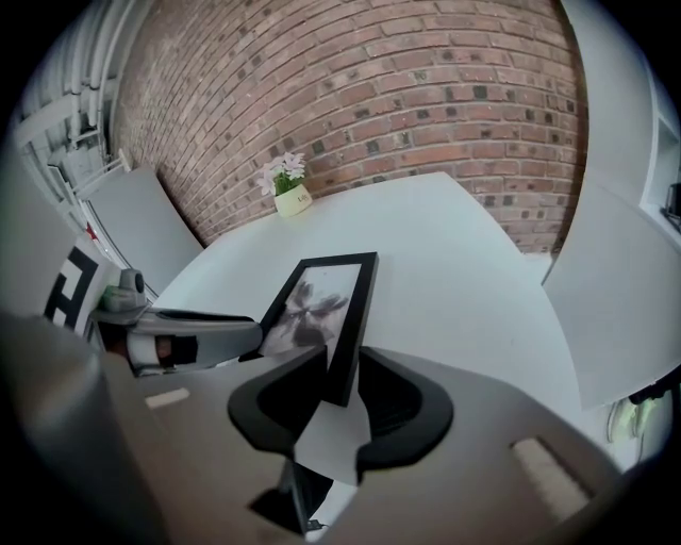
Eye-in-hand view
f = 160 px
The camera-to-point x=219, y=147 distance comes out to 0.512 metres.
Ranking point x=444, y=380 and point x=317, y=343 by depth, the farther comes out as point x=317, y=343.
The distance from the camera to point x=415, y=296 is 0.136 metres.
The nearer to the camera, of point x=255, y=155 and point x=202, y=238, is point x=255, y=155.
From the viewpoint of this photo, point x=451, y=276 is 0.136 metres away.
